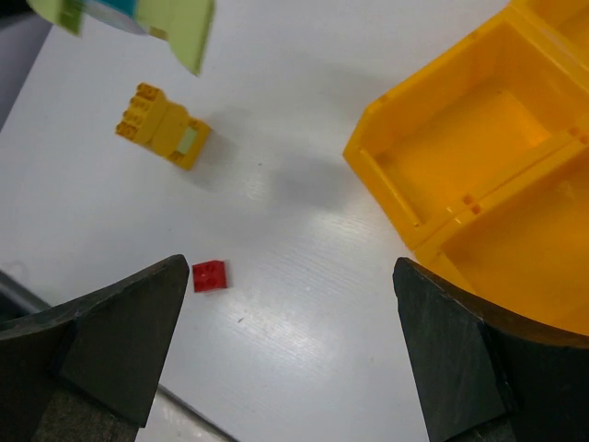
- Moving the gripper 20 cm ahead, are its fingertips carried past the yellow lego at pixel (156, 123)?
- No
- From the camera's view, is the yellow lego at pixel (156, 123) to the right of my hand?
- No
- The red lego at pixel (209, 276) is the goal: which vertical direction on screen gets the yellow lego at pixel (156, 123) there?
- Down
